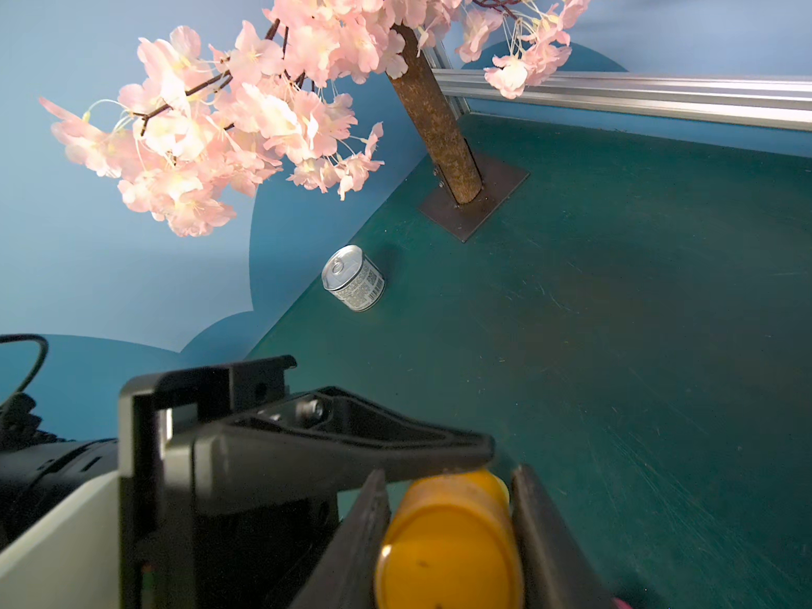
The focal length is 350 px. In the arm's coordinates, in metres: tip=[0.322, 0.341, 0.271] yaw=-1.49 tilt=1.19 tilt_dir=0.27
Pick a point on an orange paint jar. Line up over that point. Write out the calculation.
Orange paint jar: at (451, 547)
Going straight down, the gripper lands at: (586, 562)
Error right in the image ≈ 0.010 m (measured in the arm's xy plane; from this camera angle, the point appears left of the landing spot)
Error up in the image ≈ -0.014 m (measured in the arm's xy plane; from this camera angle, the point appears above the landing spot)
Image right, in the arm's axes = (cos(yaw), sin(yaw)) = (cos(-1.49), sin(-1.49)) = (0.081, -0.997)
Image up, in the arm's axes = (-sin(yaw), cos(yaw)) = (0.997, 0.081)
Move = error right × image right + error up × image up = 0.010 × (0.081, -0.997) + (-0.014) × (0.997, 0.081) = (-0.013, -0.011) m
Goal = tip + move = (0.322, 0.341) + (-0.013, -0.011) = (0.309, 0.330) m
Length of the move = √((-0.013)² + (-0.011)²) = 0.017 m
Lined up to begin with (within 0.02 m)? 0.017 < 0.02, so yes
